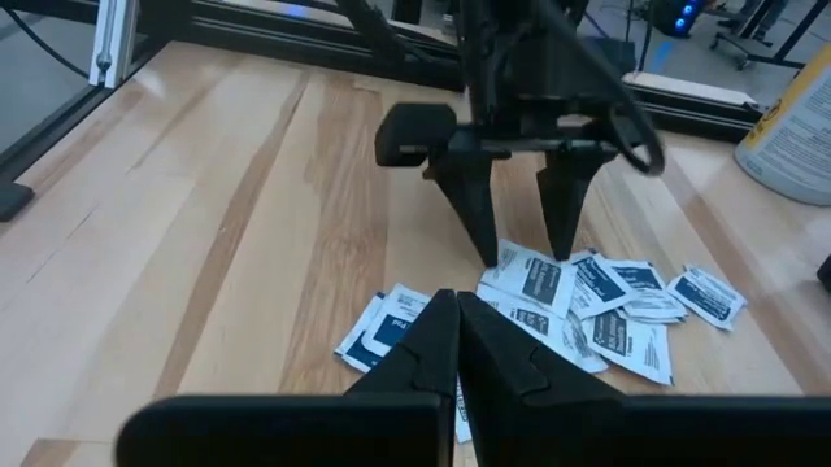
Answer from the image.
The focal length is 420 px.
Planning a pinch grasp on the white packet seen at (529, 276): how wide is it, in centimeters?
5.0 cm wide.

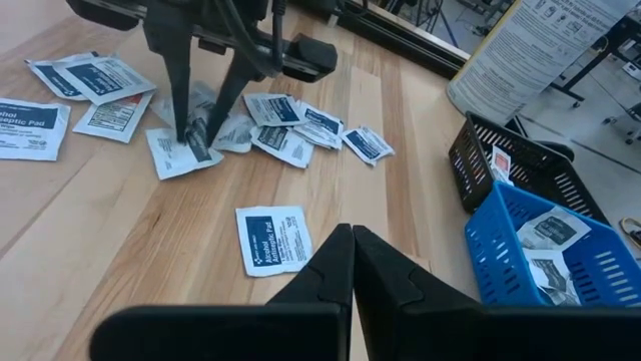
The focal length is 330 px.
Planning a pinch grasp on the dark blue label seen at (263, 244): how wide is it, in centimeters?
1.8 cm wide.

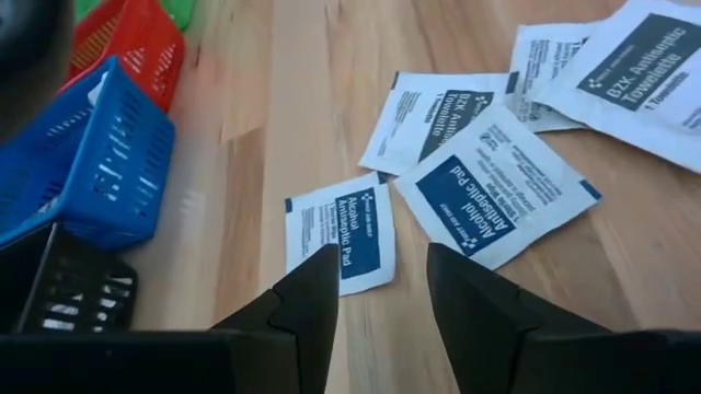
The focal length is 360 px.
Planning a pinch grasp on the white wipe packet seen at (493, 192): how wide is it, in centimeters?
5.0 cm wide.

